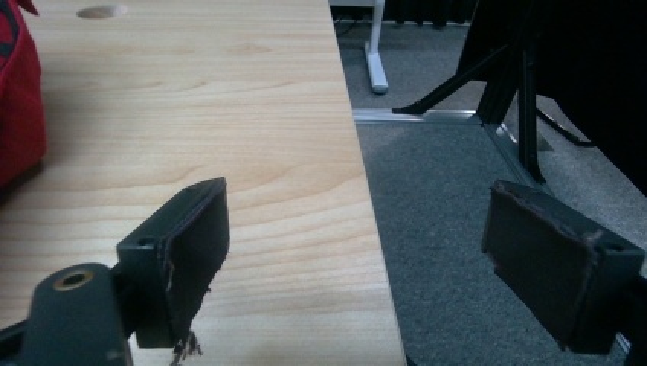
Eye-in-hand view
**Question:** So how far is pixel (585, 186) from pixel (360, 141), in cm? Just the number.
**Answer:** 75.7

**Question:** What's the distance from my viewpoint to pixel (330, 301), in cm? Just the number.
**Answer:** 13.1

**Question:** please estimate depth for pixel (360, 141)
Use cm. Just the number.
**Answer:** 119.9

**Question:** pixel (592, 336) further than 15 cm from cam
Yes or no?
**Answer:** no

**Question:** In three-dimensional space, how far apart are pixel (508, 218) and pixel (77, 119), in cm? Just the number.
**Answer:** 24.8

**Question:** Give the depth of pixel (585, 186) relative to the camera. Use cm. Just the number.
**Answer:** 108.9

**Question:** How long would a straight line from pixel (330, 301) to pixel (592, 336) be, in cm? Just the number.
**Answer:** 8.4

